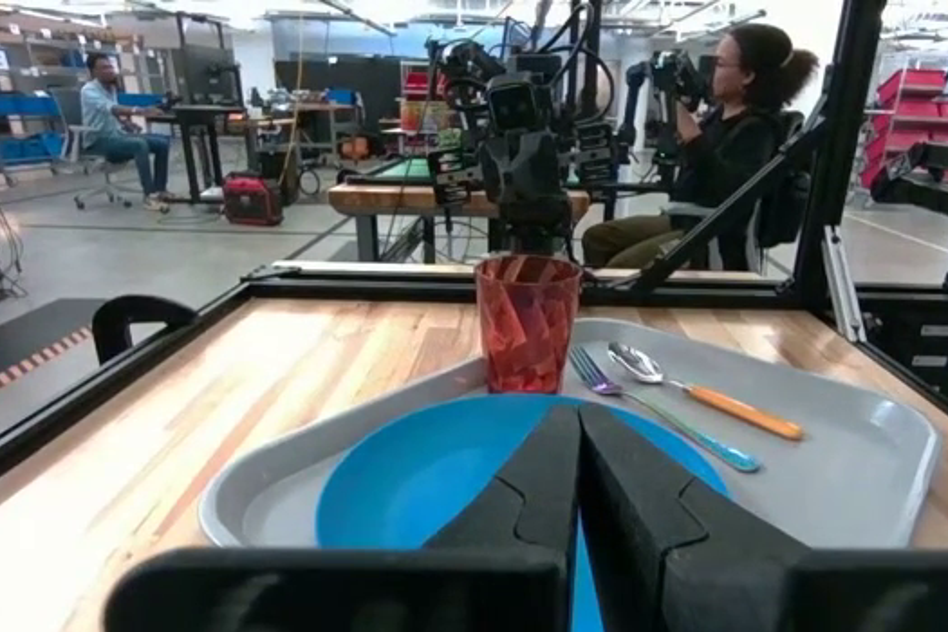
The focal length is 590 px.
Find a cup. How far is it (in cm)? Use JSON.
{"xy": [506, 295], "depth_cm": 47.1}
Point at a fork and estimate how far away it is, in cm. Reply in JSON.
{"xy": [593, 378], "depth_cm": 55.1}
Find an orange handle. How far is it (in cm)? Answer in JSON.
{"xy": [717, 399], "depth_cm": 50.6}
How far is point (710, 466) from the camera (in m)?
0.398
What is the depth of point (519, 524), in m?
0.063
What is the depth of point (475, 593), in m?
0.035
